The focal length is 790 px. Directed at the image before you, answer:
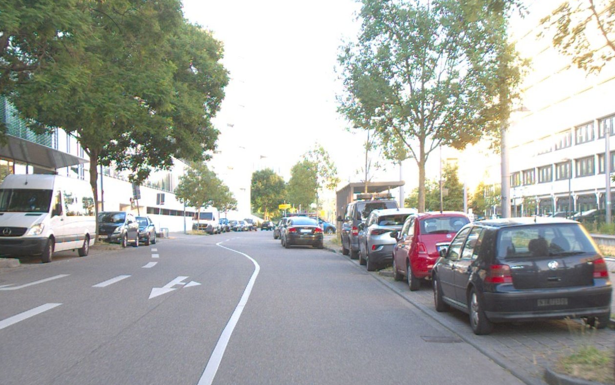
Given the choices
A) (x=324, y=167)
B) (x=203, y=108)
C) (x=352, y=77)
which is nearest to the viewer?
(x=352, y=77)

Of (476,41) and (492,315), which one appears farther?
(476,41)

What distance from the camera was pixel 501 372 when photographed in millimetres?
7960

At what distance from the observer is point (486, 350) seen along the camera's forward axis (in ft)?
30.0

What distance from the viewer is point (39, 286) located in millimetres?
15666

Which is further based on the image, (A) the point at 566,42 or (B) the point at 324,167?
(B) the point at 324,167

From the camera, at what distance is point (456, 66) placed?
1791 centimetres

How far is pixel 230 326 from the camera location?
10598mm

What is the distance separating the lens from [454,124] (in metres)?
18.3

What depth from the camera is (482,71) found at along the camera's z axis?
18.3 metres

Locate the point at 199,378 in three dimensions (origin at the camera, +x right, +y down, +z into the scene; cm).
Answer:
(-100, 165, 733)

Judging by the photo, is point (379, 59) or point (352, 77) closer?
point (379, 59)

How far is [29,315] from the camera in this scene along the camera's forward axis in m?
11.3

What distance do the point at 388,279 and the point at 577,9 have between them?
10.6 m

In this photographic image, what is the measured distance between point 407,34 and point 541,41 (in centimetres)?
911

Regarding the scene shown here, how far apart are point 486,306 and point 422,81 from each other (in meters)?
9.21

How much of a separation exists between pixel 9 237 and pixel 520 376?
1797cm

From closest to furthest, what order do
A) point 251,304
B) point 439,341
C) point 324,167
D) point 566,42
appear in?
point 566,42 → point 439,341 → point 251,304 → point 324,167

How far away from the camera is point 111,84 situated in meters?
19.9

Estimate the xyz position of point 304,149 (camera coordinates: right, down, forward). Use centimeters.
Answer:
(-23, -315, 6101)

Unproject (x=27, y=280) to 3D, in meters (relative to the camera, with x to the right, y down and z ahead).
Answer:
(-5.99, 1.80, 16.86)

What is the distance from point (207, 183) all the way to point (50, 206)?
4892 cm

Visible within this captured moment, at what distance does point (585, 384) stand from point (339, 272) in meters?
14.5
